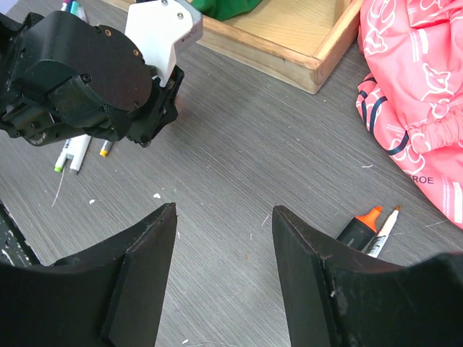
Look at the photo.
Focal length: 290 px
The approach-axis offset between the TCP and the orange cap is 7.8cm.
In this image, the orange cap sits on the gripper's right.
